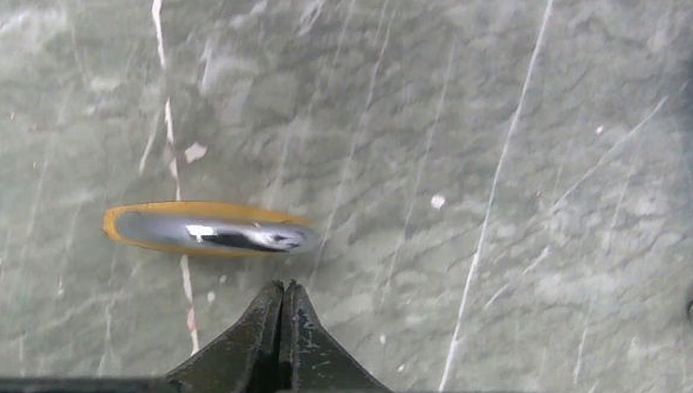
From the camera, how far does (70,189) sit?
192 millimetres

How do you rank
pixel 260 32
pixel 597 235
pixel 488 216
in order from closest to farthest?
pixel 260 32
pixel 488 216
pixel 597 235

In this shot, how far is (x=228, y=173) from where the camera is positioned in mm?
212

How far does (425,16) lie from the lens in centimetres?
24.1

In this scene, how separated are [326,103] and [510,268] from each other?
122mm

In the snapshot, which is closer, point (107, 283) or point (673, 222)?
point (107, 283)

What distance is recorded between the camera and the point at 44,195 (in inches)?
7.45

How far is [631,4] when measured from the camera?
27.9 cm

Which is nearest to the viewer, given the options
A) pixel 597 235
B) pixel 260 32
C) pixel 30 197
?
pixel 30 197

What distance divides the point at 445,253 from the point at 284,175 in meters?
0.09

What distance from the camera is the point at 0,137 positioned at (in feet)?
0.60

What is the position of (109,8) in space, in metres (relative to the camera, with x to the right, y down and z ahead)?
(-0.092, -0.073, 0.197)

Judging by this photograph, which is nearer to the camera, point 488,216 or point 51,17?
point 51,17

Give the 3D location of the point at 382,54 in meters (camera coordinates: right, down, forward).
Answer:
(0.016, -0.063, 0.234)

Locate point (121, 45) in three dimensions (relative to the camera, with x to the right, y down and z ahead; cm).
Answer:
(-8.8, -5.9, 19.8)

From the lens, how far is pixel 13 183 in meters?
0.19

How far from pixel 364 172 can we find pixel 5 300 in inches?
6.13

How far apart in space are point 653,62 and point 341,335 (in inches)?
8.53

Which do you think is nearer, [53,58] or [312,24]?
[53,58]

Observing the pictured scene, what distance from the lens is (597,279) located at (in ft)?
0.90

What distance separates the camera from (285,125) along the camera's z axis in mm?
220

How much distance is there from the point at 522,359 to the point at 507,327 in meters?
0.02

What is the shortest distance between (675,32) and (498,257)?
15.6cm
